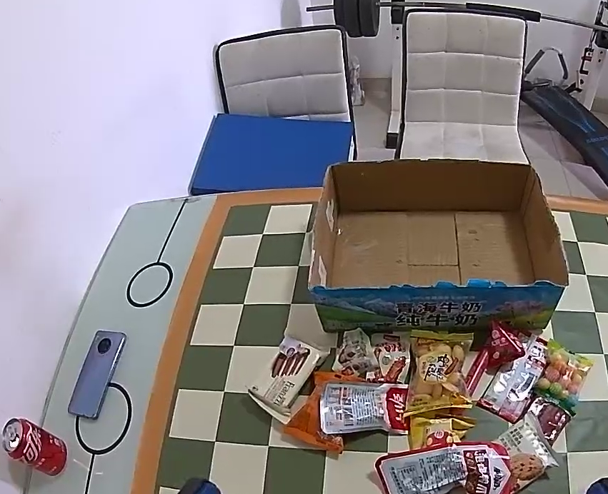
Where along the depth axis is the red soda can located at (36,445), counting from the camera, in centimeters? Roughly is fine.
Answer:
52cm
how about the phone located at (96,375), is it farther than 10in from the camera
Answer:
Yes
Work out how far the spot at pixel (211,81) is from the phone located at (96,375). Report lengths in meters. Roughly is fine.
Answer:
0.97m
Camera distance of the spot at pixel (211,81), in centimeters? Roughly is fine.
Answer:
131cm
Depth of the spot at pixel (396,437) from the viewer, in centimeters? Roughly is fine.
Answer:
51cm
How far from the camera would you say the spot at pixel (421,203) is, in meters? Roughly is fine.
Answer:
0.75m
